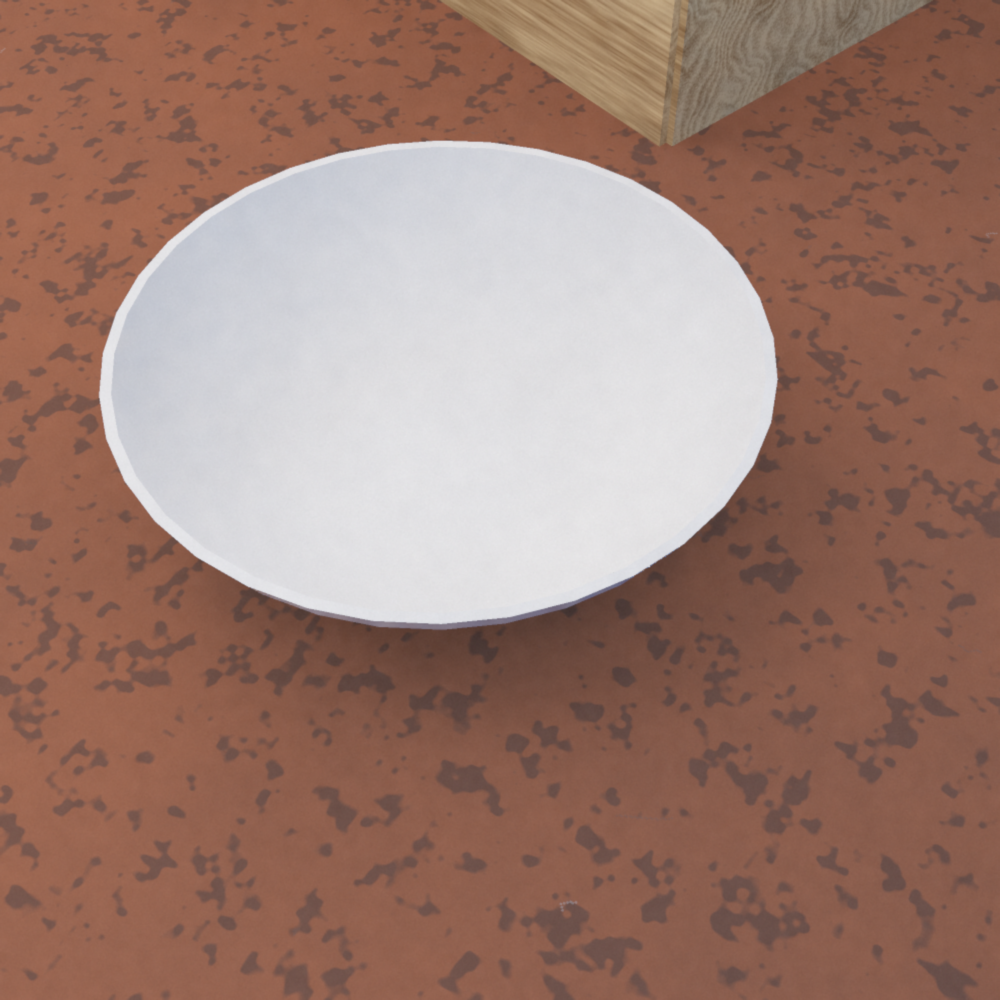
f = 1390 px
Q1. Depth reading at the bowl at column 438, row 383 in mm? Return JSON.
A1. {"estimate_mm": 421}

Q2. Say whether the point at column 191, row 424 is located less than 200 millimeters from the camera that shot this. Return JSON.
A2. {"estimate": false}

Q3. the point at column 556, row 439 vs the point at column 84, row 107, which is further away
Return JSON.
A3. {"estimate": "point at column 84, row 107"}

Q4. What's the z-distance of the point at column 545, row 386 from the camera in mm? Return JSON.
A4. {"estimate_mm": 420}

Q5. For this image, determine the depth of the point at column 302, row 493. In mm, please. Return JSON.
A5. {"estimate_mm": 394}

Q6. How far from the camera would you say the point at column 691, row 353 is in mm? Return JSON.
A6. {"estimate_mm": 404}

